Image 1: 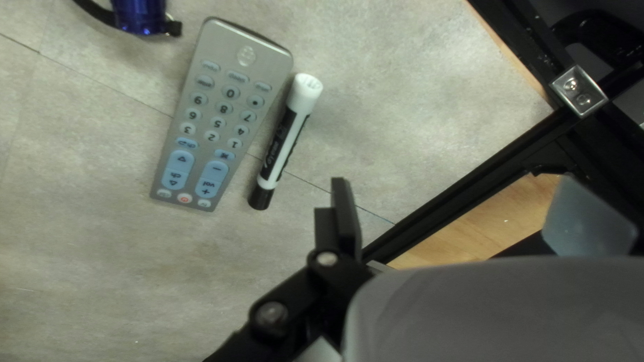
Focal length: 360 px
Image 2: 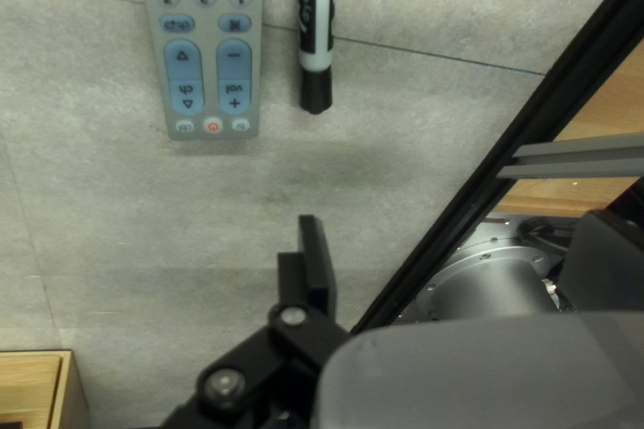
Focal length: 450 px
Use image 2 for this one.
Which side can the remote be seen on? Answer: Left.
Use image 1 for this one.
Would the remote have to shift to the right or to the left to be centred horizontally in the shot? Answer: Right.
